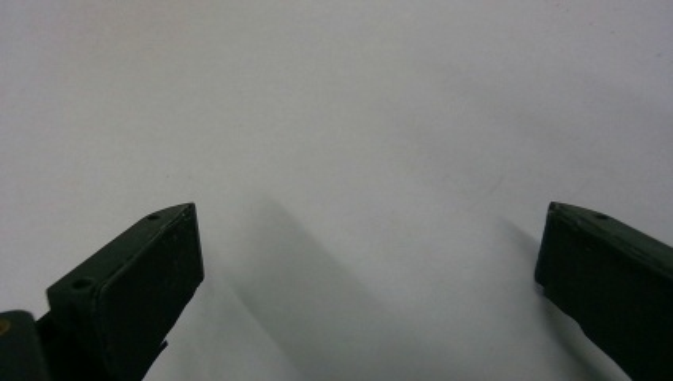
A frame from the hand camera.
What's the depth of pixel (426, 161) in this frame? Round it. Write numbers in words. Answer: twelve centimetres
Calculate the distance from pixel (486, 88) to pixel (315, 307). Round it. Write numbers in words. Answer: ten centimetres
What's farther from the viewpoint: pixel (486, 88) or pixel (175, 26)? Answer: pixel (175, 26)
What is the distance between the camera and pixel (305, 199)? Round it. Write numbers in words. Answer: twelve centimetres
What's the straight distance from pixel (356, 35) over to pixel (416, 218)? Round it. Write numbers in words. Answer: nine centimetres
